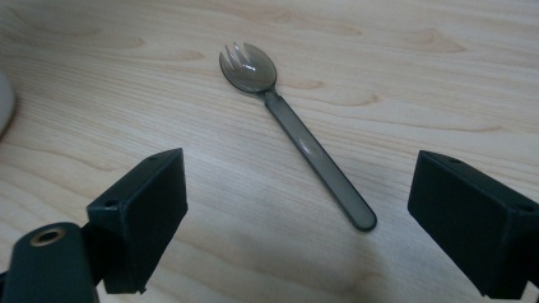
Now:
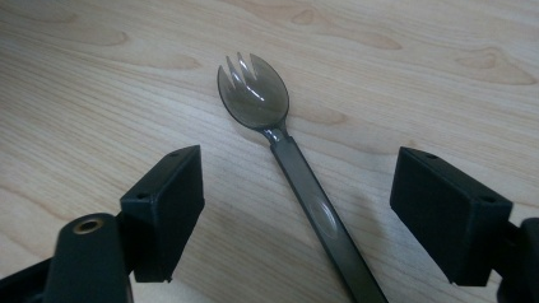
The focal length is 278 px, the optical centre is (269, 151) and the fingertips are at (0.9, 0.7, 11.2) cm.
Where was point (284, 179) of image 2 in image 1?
[279, 127]
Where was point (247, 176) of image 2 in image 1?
[248, 128]
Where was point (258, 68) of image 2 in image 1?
[249, 50]
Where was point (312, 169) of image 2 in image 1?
[301, 119]
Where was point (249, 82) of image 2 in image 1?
[243, 60]
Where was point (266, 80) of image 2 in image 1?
[257, 57]
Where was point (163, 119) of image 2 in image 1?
[177, 95]
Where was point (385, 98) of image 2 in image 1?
[351, 68]
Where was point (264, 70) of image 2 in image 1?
[254, 51]
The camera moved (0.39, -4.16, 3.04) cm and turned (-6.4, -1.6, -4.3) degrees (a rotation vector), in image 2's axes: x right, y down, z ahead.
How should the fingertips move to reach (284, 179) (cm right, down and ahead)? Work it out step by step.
In image 1: (279, 127)
Lens distortion: small
Corrected for the turn = (279, 127) rotated by (6.4, 1.6, 4.3) degrees = (290, 96)
Parallax in y = 96 - 179 = -83 px
Pixels from centre = 96 - 151 = -55 px
Depth = (focal length · move down - pixels from centre · move ahead) / parallax = (278 · (-4.16) - (-55) · 3.04) / (-83) = (-1156.48 - (-167.2)) / (-83) = -989.28 / (-83) = 11.9 cm
Right of the camera = (x - centre x) · depth / focal length = (284 - 269) · 11.9 / 278 = 0.6 cm
Down from the camera = (y - centre y) · depth / focal length = (179 - 151) · 11.9 / 278 = 1.2 cm
Offset = (right, down, depth) - fingertips = (0.6, 1.2, 11.9) - (0.9, 0.7, 11.2) = (-0.3, 0.5, 0.7) cm
Would closing now pinch that exact spot? maybe
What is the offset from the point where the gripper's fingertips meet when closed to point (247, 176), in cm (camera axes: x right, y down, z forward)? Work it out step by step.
In image 1: (248, 128)
Lens distortion: small
Corrected for the turn = (248, 128) rotated by (6.4, 1.6, 4.3) degrees = (259, 95)
Parallax in y = 95 - 176 = -81 px
Pixels from centre = 95 - 151 = -56 px
Depth = (focal length · move down - pixels from centre · move ahead) / parallax = (278 · (-4.16) - (-56) · 3.04) / (-81) = (-1156.48 - (-170.24)) / (-81) = -986.24 / (-81) = 12.2 cm
Right of the camera = (x - centre x) · depth / focal length = (247 - 269) · 12.2 / 278 = -1.0 cm
Down from the camera = (y - centre y) · depth / focal length = (176 - 151) · 12.2 / 278 = 1.1 cm
Offset = (right, down, depth) - fingertips = (-1.0, 1.1, 12.2) - (0.9, 0.7, 11.2) = (-1.9, 0.4, 1.0) cm
Would closing now pinch that exact spot? maybe
